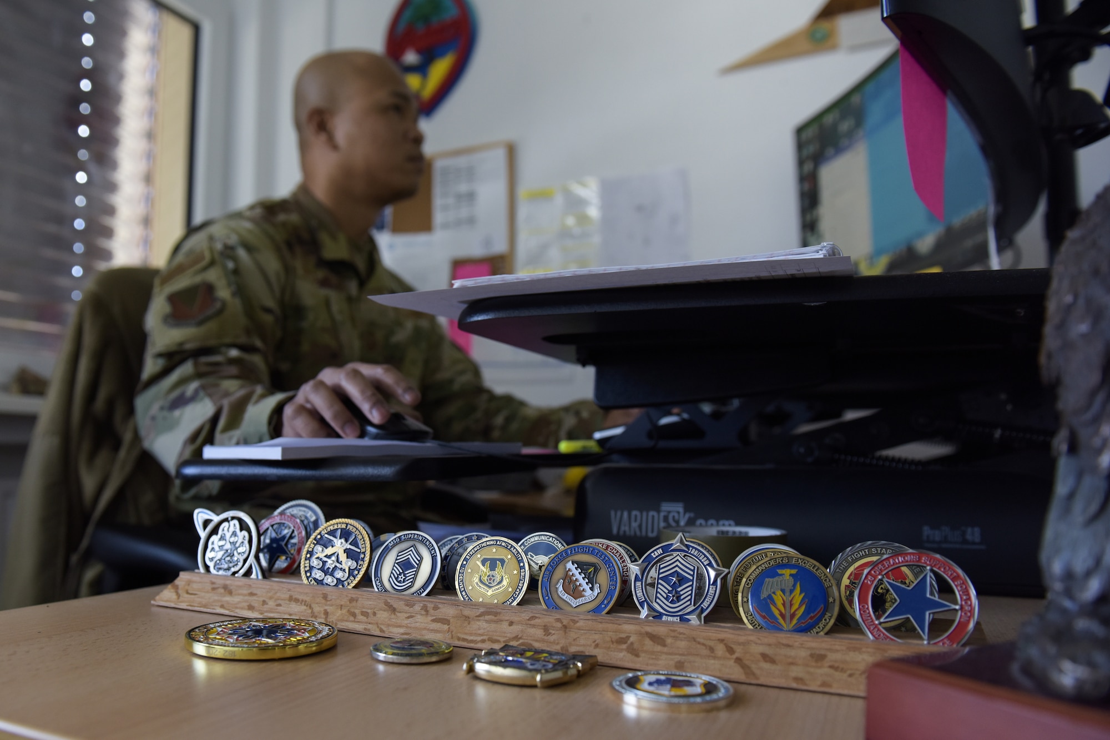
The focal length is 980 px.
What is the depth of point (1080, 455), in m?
0.443
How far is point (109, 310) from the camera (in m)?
1.311
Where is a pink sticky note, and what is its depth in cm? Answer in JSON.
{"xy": [924, 131], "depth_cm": 67.7}
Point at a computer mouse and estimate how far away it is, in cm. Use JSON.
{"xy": [389, 426], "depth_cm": 82.7}
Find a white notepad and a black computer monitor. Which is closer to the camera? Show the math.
White notepad: pixel (346, 450), depth ≈ 75.3 cm
Black computer monitor: pixel (883, 185), depth ≈ 151.2 cm
Comparison: 75.3 < 151.2
Closer to the camera: white notepad
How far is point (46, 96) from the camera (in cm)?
189.4
